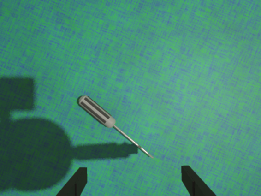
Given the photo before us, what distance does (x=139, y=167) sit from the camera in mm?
240

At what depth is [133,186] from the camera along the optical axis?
9.47 inches

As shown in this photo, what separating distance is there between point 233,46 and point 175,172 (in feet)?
0.611

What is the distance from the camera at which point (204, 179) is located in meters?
0.240

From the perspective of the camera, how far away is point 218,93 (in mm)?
239

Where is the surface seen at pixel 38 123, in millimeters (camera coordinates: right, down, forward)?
(-124, 34, 240)

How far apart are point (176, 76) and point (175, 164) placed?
118 mm

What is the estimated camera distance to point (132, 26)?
0.782 ft

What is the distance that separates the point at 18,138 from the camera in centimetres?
24.1

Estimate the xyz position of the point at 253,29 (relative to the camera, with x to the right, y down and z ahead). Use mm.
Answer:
(164, -92, 238)

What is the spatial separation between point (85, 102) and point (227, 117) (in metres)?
0.188

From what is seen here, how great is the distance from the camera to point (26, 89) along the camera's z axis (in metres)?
0.240

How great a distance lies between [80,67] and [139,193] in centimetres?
18.8

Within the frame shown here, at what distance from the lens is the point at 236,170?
0.240m
